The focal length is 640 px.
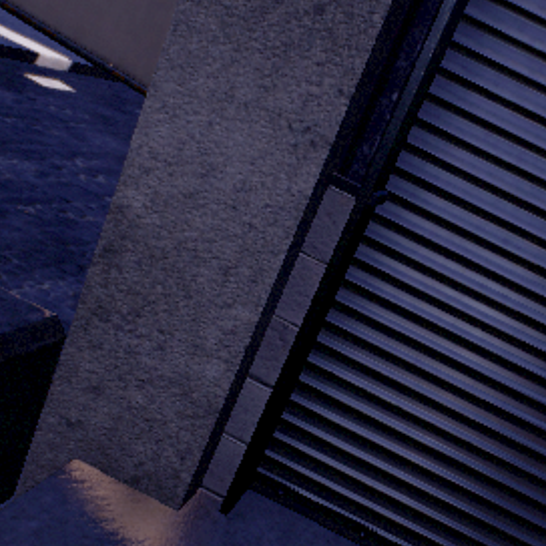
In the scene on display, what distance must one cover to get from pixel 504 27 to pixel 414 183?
2.23ft

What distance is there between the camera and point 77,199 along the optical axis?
31.8 feet

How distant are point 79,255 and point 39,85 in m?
7.91

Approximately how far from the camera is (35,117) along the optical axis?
40.7 ft

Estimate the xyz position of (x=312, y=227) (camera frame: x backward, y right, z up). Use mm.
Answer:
(-2586, 176, 172)

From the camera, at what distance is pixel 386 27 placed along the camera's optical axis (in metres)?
2.24

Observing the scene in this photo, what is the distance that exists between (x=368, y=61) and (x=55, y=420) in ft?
6.38

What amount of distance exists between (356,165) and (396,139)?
194 mm

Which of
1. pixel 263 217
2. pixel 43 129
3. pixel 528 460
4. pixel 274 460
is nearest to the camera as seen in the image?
pixel 263 217

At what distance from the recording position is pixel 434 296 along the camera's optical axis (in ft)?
8.66

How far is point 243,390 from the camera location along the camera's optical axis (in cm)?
281

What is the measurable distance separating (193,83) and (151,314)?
0.89 metres

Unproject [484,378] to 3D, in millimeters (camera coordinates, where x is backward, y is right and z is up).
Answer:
(-2618, 917, -456)

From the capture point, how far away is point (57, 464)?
9.69 feet

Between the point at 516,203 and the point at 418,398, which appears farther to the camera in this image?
the point at 418,398

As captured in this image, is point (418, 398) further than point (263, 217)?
Yes

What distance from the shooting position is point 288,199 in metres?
2.40

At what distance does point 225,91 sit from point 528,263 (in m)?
1.33

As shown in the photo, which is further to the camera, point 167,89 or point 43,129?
point 43,129

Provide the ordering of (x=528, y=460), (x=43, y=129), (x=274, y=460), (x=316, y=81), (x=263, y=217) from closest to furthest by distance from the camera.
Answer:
(x=316, y=81), (x=263, y=217), (x=528, y=460), (x=274, y=460), (x=43, y=129)

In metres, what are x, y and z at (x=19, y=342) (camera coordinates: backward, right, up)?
(-2.74, -0.94, -0.28)

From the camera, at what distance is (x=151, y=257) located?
263 cm

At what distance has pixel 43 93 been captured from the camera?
1424 cm
